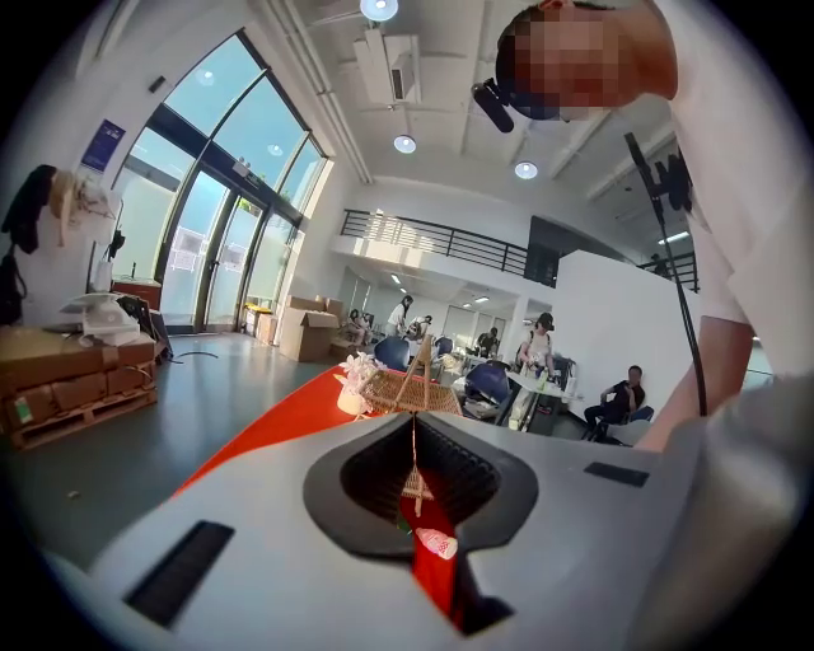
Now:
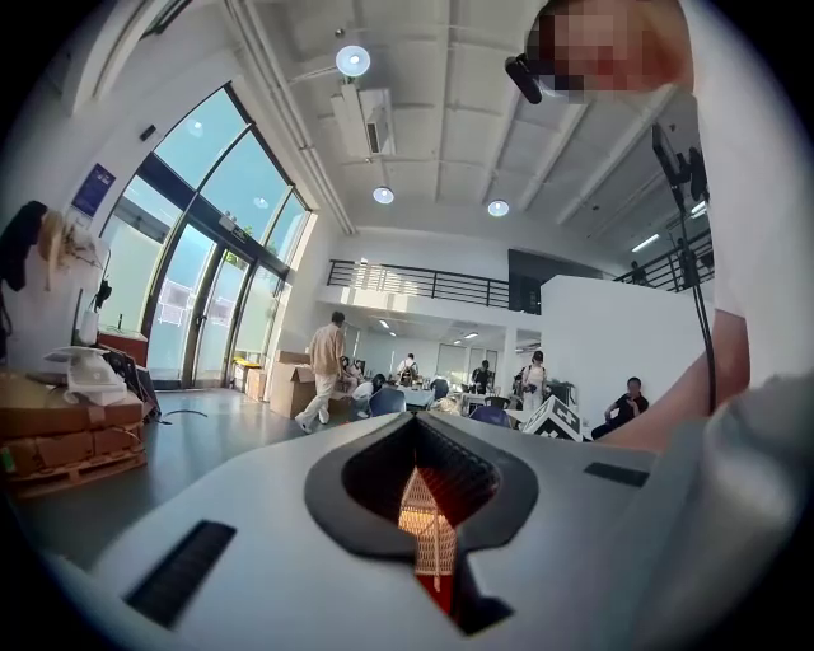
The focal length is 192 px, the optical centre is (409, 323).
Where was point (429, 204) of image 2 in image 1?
[453, 158]
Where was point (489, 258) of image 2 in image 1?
[510, 223]
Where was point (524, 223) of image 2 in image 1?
[552, 191]
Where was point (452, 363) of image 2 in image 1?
[459, 325]
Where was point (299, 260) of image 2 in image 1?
[313, 207]
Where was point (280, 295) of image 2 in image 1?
[293, 243]
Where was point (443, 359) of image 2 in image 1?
[450, 320]
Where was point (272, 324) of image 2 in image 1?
[284, 272]
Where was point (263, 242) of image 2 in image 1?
[277, 188]
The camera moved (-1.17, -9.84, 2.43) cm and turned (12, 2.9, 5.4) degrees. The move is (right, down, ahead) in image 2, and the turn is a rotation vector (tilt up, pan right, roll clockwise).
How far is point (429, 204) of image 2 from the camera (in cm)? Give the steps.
Same point in image 1: (453, 158)
Lens distortion: too large to triangulate
Depth ≈ 514.1 cm
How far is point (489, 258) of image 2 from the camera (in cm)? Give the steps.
Same point in image 1: (510, 223)
Lens distortion: too large to triangulate
Depth ≈ 511.5 cm
